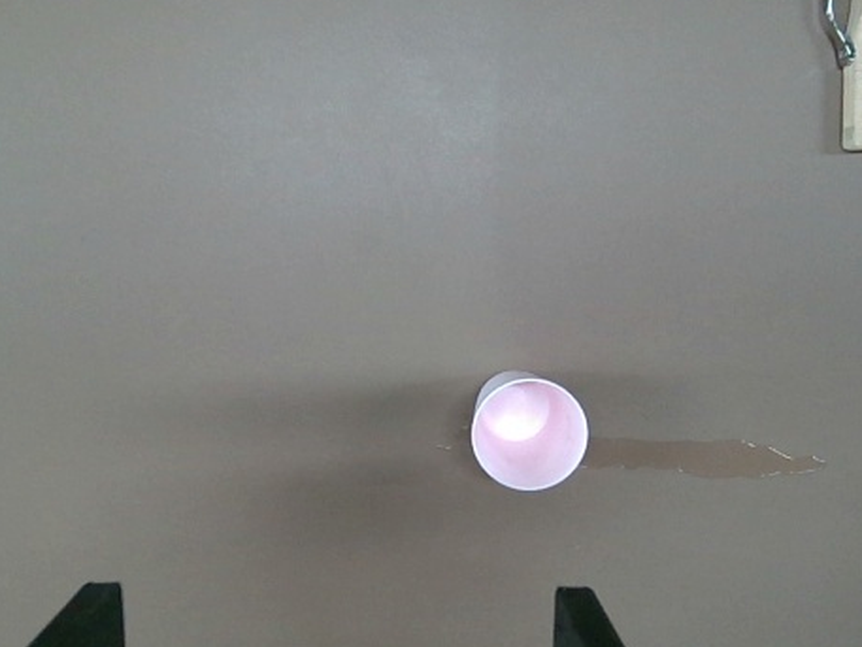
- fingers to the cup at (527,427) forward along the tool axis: 39.3 centimeters.
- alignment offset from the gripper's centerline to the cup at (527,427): Right by 11.5 centimeters and down by 4.9 centimeters.
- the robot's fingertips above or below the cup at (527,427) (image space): Below.
